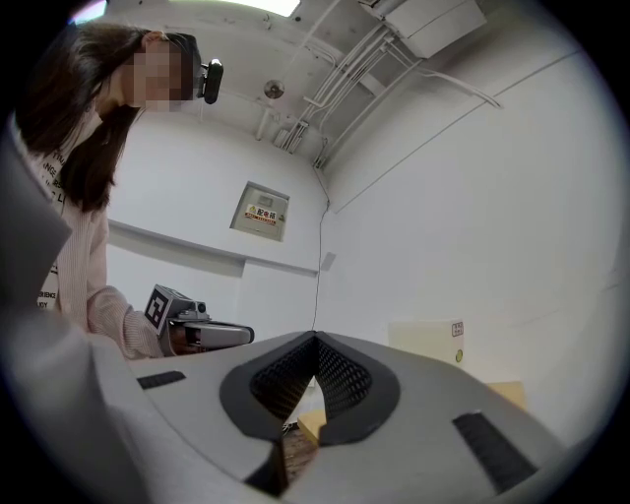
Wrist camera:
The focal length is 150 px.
> What is the distance between the camera and the point at [351, 286]? Roughly is fine.
111cm
> The point at [269, 312] — depth? Roughly is fine.
106cm
> The point at [409, 236] is it farther from camera than the point at [218, 172]? Yes or no?
No
> am i right that the point at [409, 232] is further from camera than the point at [347, 266]
Yes or no?
No
> Judging from the image, how far is the point at [344, 225] from the point at [269, 312]? Roughly is fine.
100cm
> Please report the distance between the lens and the point at [344, 225]. Roughly is fine.
139cm
